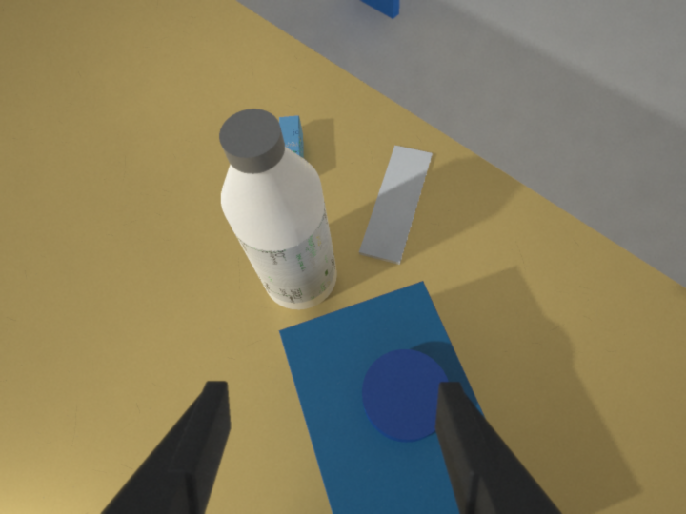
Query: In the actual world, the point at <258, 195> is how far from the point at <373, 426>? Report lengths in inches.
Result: 5.6 inches
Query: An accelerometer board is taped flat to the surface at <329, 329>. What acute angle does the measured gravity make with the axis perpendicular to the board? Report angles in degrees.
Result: 0°
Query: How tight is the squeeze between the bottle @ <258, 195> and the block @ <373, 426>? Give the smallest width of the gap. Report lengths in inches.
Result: 1.3 inches
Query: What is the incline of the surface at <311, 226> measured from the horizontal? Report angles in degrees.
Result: 90°
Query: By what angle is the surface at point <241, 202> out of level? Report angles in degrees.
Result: 64°
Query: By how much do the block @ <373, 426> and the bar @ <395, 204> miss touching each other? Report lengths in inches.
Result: 1.7 inches
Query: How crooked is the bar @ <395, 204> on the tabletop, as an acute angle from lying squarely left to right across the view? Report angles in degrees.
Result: 72°
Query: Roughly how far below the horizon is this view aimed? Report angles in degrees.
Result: 64°
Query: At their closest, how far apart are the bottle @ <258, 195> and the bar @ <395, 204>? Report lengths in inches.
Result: 0.8 inches
